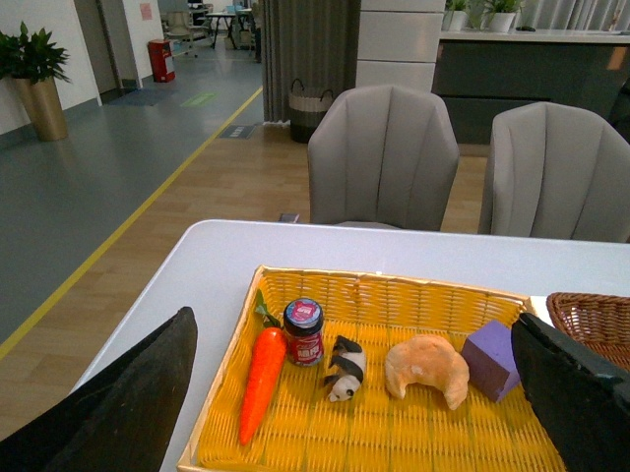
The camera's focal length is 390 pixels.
The actual distance between point (476, 445) and the yellow basket seen at (394, 289) is close to 21 centimeters.
The range offset of the yellow basket seen at (394, 289) beyond point (476, 445) is 14 centimeters.
Point (564, 273) lies at roughly 69 centimeters from the camera.
Between point (576, 346) and point (280, 271), the one lying at greater depth is point (280, 271).
The range from the camera to point (262, 452) is 40 centimeters.
The distance from the camera to point (318, 275) is 55 centimeters.
Measured from the camera, point (421, 166) is 102 centimeters away.
The estimated distance from point (262, 452) to point (564, 273) is 60 centimeters.
